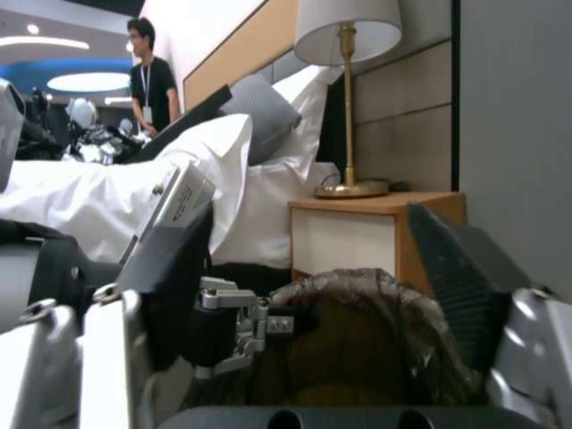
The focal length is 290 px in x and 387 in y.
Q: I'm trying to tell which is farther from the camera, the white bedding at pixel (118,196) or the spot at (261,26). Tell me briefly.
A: The spot at (261,26) is the more distant one.
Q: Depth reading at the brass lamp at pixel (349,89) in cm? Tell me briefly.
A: Approximately 88.3 cm.
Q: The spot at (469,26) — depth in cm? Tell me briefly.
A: Somewhere near 73.4 cm.
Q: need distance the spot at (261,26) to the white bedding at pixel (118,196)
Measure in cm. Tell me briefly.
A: Just about 116.4 cm.
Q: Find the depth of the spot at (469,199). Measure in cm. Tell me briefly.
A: I'd estimate 78.0 cm.
